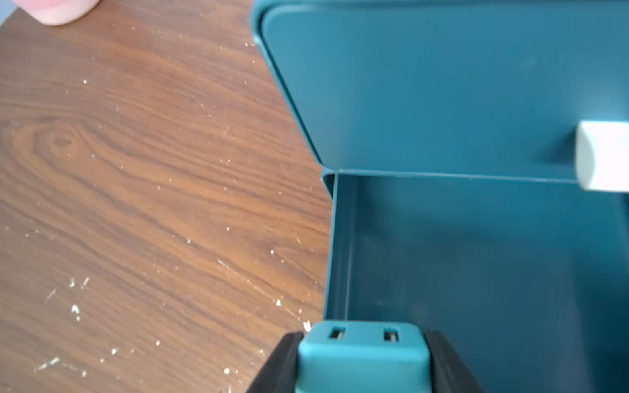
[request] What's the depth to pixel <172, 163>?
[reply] 24.5cm
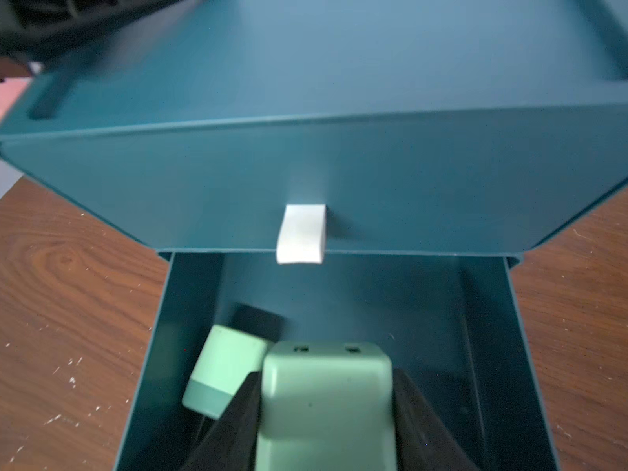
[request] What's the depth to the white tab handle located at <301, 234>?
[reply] 8.5cm
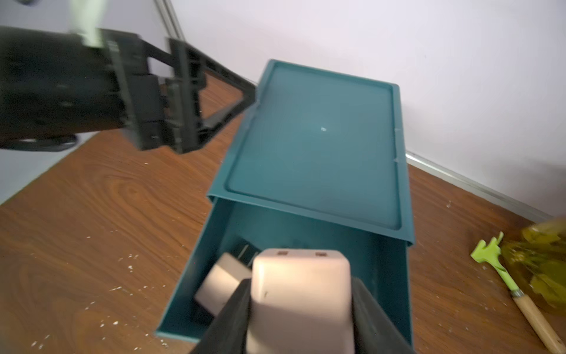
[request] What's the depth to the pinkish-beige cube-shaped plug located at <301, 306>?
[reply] 7.6cm
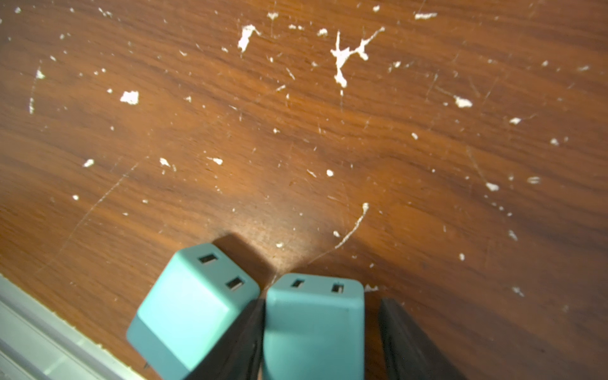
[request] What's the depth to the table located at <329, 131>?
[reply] 11.1cm
